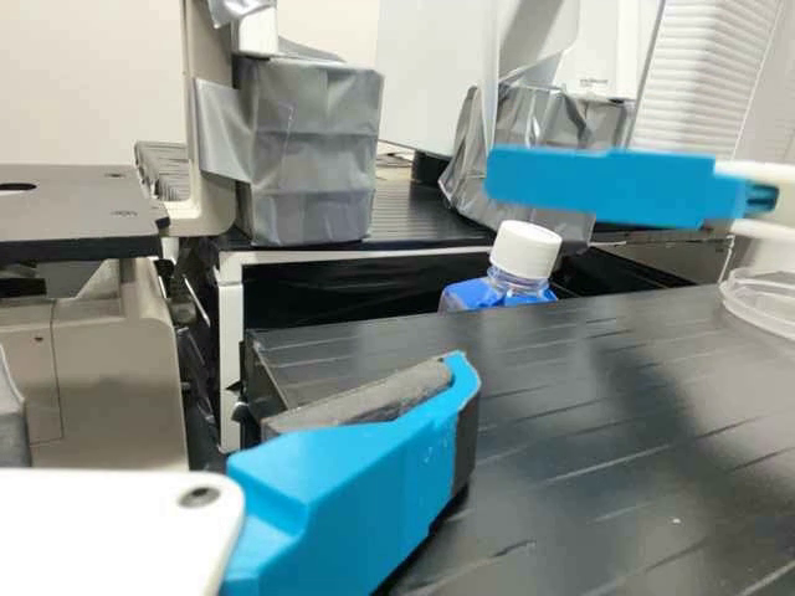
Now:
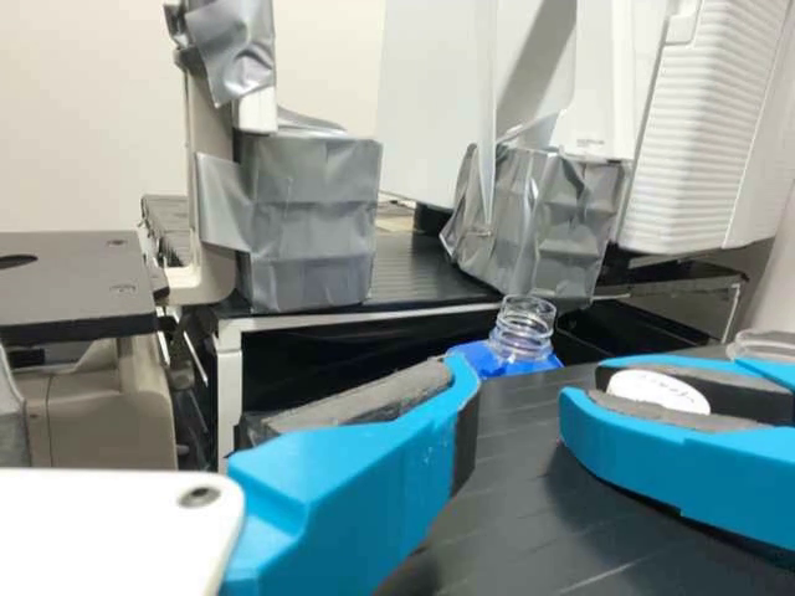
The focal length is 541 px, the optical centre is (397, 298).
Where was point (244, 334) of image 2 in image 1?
[245, 268]
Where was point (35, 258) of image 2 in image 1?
[34, 186]
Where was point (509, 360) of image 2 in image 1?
[507, 294]
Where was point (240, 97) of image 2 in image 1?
[240, 17]
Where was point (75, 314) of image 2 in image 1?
[78, 234]
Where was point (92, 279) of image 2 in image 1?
[93, 206]
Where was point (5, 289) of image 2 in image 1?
[6, 212]
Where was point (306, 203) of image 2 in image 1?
[306, 133]
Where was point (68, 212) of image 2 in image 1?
[61, 160]
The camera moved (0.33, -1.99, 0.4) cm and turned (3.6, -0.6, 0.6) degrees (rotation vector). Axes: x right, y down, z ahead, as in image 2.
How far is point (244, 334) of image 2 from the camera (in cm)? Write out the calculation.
Match in image 1: (245, 268)
Lens distortion: small
Corrected for the turn = (245, 268) rotated by (-3.6, 0.6, -0.6) degrees = (251, 304)
Shift in y = 304 − 334 = -30 px
Pixels from centre = 304 − 298 = 6 px
Depth = (focal length × move down − pixels from centre × move ahead) ÷ shift = (541 × (-1.99) − 6 × 0.4) ÷ (-30) = (-1076.59 − 2.4) ÷ (-30) = -1078.99 ÷ (-30) = 36.0 cm
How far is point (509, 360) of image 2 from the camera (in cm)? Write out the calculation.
Match in image 1: (507, 294)
Lens distortion: small
Corrected for the turn = (507, 294) rotated by (-3.6, 0.6, -0.6) degrees = (513, 327)
Shift in y = 327 − 360 = -33 px
Pixels from centre = 327 − 298 = 29 px
Depth = (focal length × move down − pixels from centre × move ahead) ÷ shift = (541 × (-1.99) − 29 × 0.4) ÷ (-33) = (-1076.59 − 11.6) ÷ (-33) = -1088.19 ÷ (-33) = 33.0 cm
